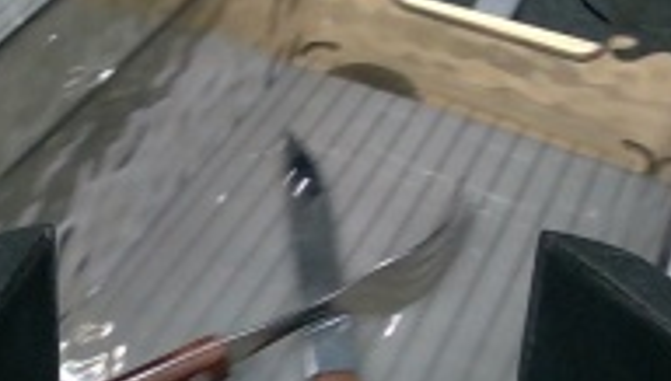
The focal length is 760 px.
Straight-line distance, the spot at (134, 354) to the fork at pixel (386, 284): 9 cm.
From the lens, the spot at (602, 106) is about 30 cm away.
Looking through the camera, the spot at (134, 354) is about 24 cm away.
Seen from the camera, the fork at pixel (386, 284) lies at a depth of 26 cm.
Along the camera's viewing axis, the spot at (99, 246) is 25 cm out.
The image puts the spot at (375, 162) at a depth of 30 cm.
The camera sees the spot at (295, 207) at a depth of 28 cm.
